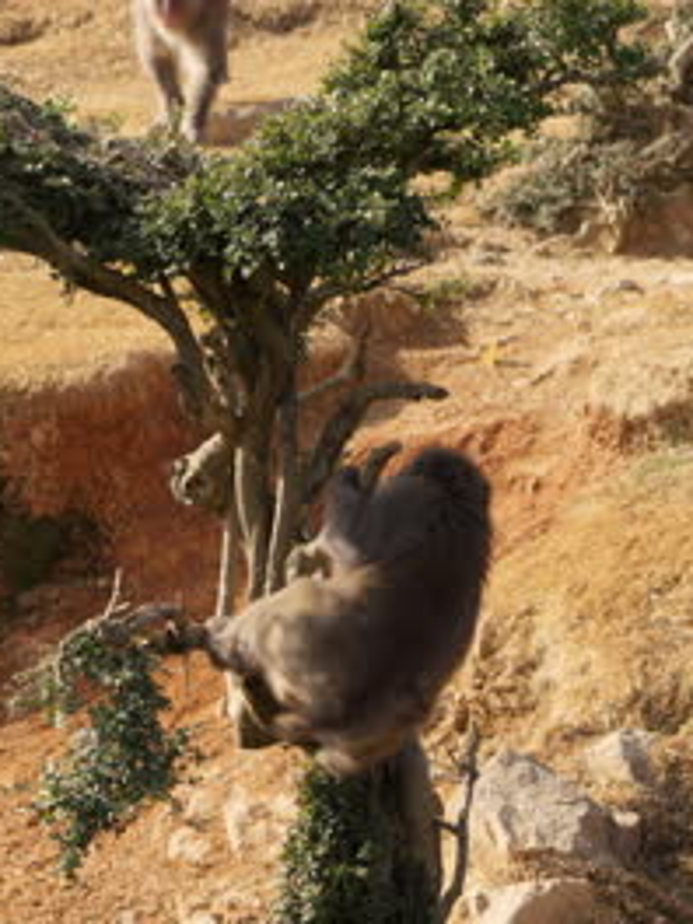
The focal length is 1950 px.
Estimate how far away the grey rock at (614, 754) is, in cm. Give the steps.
Edge pixels: (583, 757), (653, 757)
Physical size ≈ 33.7 cm
Size in pixels = 653 − 583 = 70 px
Distance = focal length × physical size / size in pixels = 1950 × 33.7 / 70 = 938.8 cm
